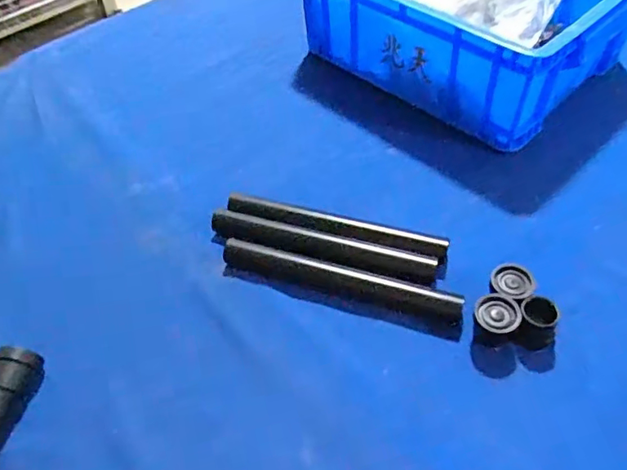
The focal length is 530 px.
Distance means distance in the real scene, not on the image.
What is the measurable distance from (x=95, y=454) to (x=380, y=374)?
227 millimetres

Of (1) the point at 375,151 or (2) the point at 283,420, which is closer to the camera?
(2) the point at 283,420

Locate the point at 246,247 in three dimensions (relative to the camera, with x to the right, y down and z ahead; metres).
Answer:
(-0.063, 0.012, 0.496)

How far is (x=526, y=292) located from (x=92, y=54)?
647mm

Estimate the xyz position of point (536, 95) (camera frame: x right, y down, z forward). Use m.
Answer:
(0.222, -0.140, 0.530)

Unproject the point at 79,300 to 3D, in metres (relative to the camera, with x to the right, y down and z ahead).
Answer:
(-0.218, 0.061, 0.496)

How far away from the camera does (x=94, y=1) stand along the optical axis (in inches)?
79.60

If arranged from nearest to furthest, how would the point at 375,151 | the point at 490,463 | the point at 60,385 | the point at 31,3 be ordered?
the point at 490,463 → the point at 60,385 → the point at 375,151 → the point at 31,3

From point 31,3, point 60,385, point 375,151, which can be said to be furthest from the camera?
point 31,3

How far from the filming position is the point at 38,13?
1.912 meters

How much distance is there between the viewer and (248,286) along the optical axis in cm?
49.0

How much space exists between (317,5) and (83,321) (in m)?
0.453

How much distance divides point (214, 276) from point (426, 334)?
201mm

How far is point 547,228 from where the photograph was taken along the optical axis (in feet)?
1.681

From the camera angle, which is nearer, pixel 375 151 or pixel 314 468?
pixel 314 468

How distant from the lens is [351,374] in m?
0.429

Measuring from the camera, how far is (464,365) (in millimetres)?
433

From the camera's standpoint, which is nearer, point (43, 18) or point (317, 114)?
point (317, 114)

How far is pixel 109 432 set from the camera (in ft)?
1.353

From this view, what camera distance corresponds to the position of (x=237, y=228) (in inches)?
20.27

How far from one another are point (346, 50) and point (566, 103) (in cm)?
26.5

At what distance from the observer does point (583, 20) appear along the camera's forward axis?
1.651ft

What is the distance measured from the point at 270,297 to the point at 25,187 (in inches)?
12.67
